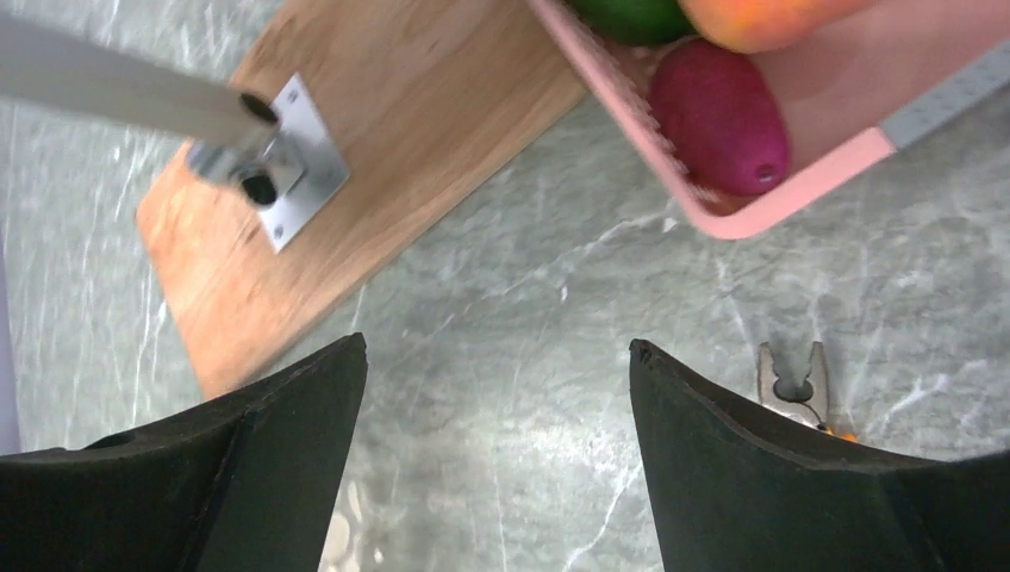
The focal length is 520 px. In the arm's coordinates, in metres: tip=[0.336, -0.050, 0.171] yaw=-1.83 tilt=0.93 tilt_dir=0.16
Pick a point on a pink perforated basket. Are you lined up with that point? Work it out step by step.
Pink perforated basket: at (860, 70)
Spot straight below the gripper: (644, 303)
Error right in the image ≈ 0.100 m
Error up in the image ≈ 0.111 m
Image right, in the arm's axes = (cos(yaw), sin(yaw)) = (cos(-1.83), sin(-1.83)) = (-0.256, -0.967)
Image up, in the arm's axes = (-sin(yaw), cos(yaw)) = (0.967, -0.256)
Move = error right · image right + error up · image up = 0.100 · (-0.256, -0.967) + 0.111 · (0.967, -0.256) = (0.082, -0.125) m
Target = tip + move = (0.336, -0.050) + (0.082, -0.125) = (0.418, -0.175) m
Distance to move = √(0.082² + (-0.125)²) = 0.149 m
Lined up (within 0.02 m)? 0.149 ≥ 0.02, so no
